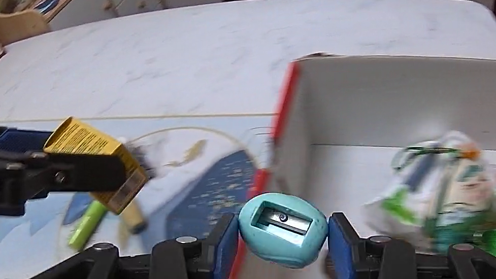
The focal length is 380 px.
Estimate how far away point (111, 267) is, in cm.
7.9
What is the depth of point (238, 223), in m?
0.135
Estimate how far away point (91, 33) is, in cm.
73.2
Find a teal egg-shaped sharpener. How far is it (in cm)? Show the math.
Location: (282, 229)
Edge pixels: (239, 214), (323, 242)
Size in pixels = √((323 - 239)² + (242 - 214)²) = 89 px
Real size ≈ 3.3 cm
Depth = focal length · real size / size in pixels = 380 · 3.3 / 89 = 14.1 cm
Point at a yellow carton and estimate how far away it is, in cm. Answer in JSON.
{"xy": [73, 137], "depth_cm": 19.7}
